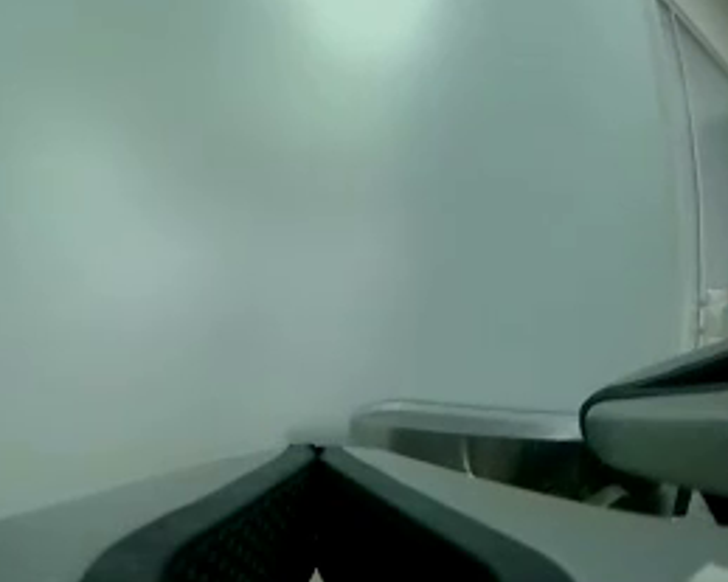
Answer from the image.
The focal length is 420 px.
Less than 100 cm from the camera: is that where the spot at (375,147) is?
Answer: yes
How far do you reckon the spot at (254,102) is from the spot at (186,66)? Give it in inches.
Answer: 4.2 in
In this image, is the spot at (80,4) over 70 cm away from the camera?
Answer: no
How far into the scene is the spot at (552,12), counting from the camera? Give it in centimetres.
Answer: 87.8 cm
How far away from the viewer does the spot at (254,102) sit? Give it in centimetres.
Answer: 53.7 cm
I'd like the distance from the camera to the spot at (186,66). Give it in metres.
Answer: 0.496 m
